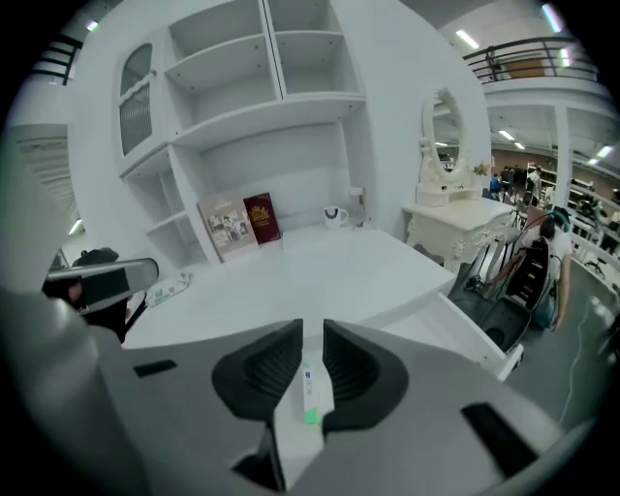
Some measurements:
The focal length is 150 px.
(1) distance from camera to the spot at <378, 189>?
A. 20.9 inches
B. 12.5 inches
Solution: A. 20.9 inches
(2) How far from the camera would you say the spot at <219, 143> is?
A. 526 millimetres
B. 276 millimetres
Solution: A. 526 millimetres
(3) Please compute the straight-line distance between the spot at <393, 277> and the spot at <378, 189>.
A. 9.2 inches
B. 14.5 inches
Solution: B. 14.5 inches
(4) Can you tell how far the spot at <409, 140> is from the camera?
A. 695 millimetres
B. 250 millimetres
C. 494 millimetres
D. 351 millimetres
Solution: A. 695 millimetres
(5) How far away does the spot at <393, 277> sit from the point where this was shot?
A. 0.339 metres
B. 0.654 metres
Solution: A. 0.339 metres
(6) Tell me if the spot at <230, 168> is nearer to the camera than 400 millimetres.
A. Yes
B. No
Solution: B. No
